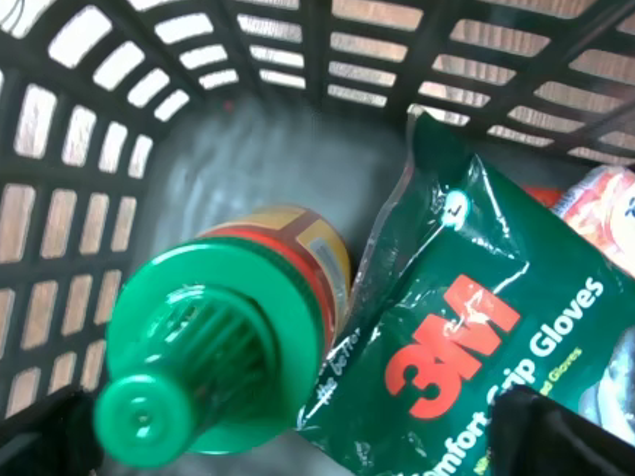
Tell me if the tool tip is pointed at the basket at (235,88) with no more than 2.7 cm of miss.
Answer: No.
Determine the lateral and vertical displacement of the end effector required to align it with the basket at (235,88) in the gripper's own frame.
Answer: Left: 3.0 cm, up: 4.0 cm.
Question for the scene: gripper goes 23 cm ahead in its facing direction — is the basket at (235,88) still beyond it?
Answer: No.
